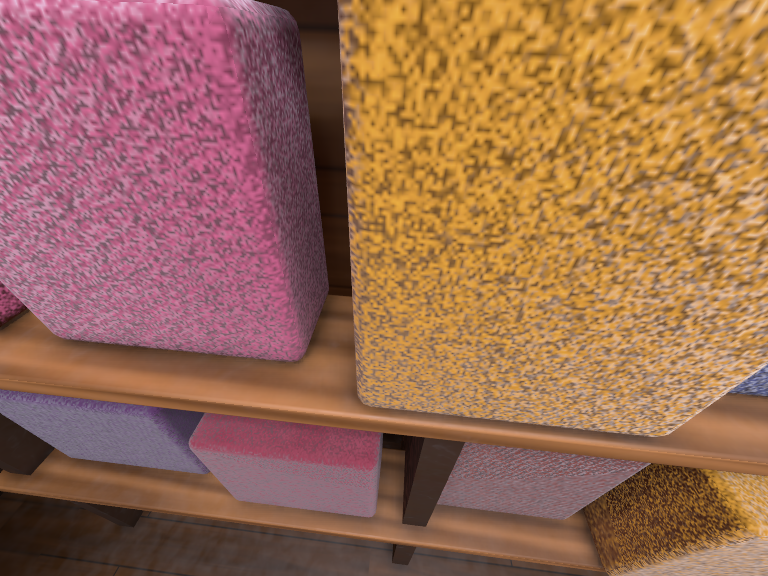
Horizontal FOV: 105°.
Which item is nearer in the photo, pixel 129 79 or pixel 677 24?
pixel 677 24

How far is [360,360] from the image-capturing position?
24.8cm

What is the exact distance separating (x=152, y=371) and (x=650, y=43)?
44.9 centimetres

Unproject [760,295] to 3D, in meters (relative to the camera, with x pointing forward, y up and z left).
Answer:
(0.169, -0.004, -0.214)

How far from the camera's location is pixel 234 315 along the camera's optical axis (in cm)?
28.7

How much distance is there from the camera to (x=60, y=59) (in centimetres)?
16.5

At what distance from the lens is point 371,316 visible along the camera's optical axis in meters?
0.21

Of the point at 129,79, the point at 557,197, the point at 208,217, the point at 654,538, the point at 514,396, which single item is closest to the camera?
the point at 557,197

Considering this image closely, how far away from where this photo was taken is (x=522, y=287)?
7.14 inches

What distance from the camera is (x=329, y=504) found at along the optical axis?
59.2 cm

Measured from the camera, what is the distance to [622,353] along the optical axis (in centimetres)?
20.9

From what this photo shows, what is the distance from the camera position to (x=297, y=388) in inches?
12.36

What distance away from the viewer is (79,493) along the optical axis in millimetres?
653

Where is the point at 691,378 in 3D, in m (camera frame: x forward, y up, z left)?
(0.218, -0.067, -0.227)

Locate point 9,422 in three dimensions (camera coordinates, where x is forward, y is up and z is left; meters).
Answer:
(0.631, -0.286, 0.797)

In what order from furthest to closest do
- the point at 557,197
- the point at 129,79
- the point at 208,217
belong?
the point at 208,217 → the point at 129,79 → the point at 557,197

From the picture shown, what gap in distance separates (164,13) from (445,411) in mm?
333

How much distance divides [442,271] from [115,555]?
1416mm

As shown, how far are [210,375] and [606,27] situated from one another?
1.290ft

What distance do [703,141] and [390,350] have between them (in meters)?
0.20

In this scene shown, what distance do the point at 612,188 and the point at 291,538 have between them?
49.58 inches

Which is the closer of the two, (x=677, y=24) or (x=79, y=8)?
(x=677, y=24)

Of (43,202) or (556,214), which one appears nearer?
(556,214)
